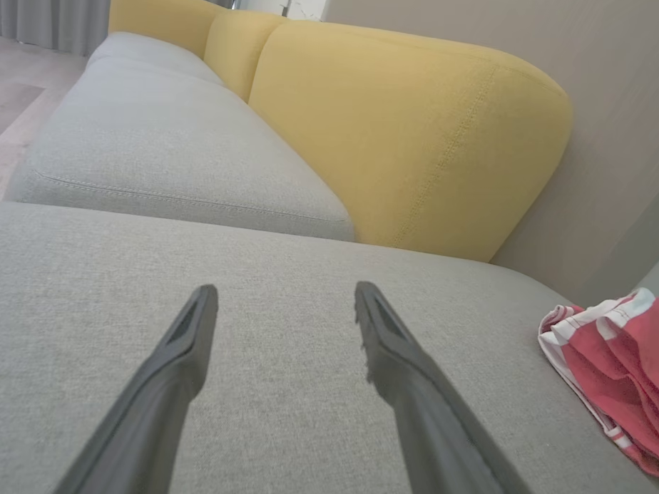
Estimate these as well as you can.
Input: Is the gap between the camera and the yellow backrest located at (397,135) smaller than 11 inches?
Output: No
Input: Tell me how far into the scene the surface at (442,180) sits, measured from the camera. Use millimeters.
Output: About 628 millimeters
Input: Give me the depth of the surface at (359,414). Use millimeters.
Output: About 214 millimeters
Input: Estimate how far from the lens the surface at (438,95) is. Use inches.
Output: About 24.6 inches
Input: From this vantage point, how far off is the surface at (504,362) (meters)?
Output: About 0.332 meters
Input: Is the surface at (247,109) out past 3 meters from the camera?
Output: No
